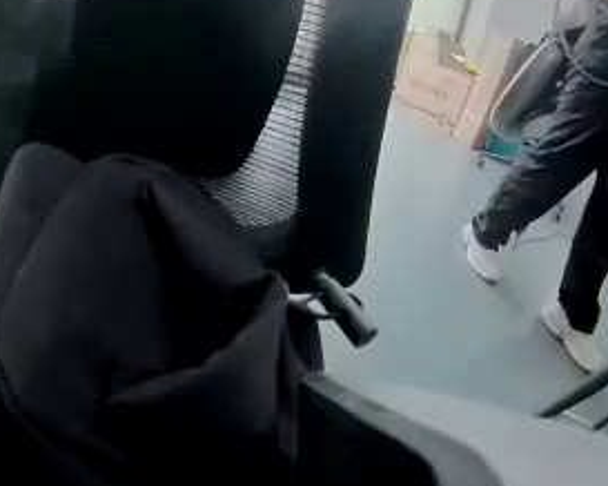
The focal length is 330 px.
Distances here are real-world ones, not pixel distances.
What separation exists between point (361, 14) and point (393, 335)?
86.0 cm

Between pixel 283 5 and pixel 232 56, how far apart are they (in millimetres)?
41

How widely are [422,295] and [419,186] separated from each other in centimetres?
83.2

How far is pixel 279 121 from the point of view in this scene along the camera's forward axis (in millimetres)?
207

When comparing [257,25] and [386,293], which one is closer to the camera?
[257,25]

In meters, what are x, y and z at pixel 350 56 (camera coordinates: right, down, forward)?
(0.032, -0.102, 0.185)

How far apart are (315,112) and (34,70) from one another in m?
0.20

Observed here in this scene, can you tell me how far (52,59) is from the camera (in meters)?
0.16

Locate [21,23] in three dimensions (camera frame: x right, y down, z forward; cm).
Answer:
(-18.2, -15.6, 14.6)

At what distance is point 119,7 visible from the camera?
15.1 centimetres

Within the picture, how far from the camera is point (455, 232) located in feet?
4.65

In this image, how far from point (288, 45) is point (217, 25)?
0.139 feet

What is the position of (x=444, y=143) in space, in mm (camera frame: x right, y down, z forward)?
(1062, -688, 2577)

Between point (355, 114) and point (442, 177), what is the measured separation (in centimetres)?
190.1

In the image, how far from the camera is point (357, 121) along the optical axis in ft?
0.67

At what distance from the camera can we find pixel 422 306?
104.1 centimetres

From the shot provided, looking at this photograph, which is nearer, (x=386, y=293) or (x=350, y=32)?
(x=350, y=32)

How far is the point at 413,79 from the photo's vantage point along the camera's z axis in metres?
3.16

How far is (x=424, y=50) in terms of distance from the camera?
9.842 feet

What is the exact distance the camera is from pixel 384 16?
0.18 metres
